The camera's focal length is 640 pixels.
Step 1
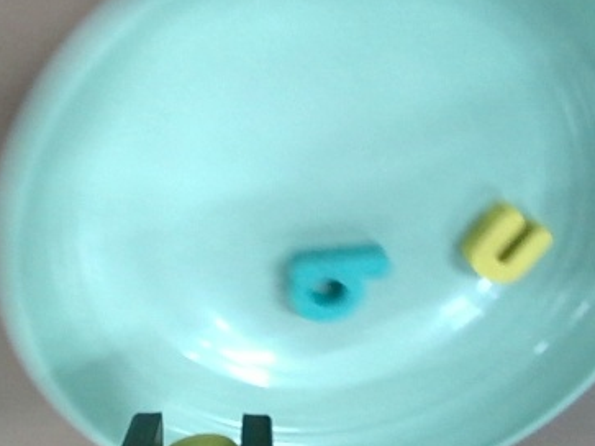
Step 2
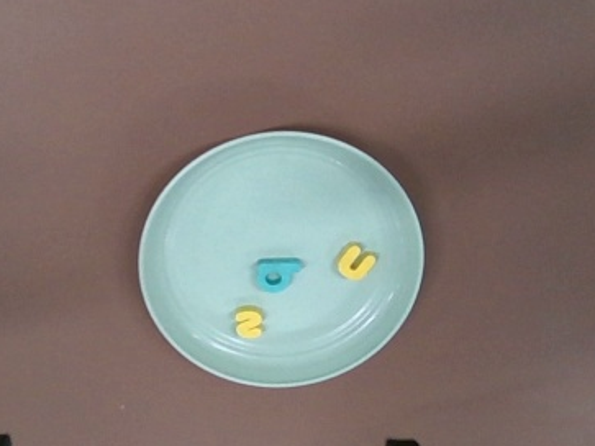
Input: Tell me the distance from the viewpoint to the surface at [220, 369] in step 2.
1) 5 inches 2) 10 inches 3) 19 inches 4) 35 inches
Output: 3
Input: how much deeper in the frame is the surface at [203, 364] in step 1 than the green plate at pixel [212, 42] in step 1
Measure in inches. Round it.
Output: 2 inches
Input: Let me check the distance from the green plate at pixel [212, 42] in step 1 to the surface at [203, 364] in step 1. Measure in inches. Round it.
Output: 4 inches
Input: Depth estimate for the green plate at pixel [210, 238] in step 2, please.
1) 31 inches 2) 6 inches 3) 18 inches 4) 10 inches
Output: 3
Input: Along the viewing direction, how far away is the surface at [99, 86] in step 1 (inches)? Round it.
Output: 6 inches
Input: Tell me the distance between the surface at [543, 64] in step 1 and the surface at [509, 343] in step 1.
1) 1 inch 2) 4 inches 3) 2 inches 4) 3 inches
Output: 2
